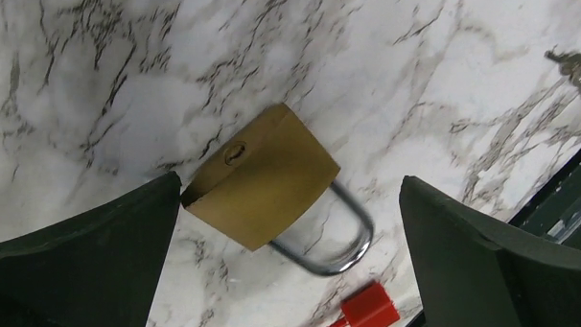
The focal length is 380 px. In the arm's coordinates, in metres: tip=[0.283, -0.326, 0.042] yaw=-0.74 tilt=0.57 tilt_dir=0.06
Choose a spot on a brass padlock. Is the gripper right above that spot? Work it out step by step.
Brass padlock: pixel (271, 171)
Spot straight below the gripper: (286, 180)
Gap right in the picture: about -0.005 m
Gap up in the picture: about 0.006 m
Picture right, in the arm's axes = (cos(yaw), sin(yaw)) = (cos(-0.74), sin(-0.74)) = (0.738, -0.674)
Picture up, in the arm's axes = (-sin(yaw), cos(yaw)) = (0.674, 0.738)
Move = gap right * picture right + gap up * picture up = -0.005 * (0.738, -0.674) + 0.006 * (0.674, 0.738) = (0.000, 0.008) m
Goal = tip + move = (0.283, -0.326) + (0.000, 0.008) = (0.283, -0.318) m
Length of the move = sqrt(0.000^2 + 0.008^2) = 0.008 m
Lined up (within 0.02 m)? 0.008 < 0.02, so yes
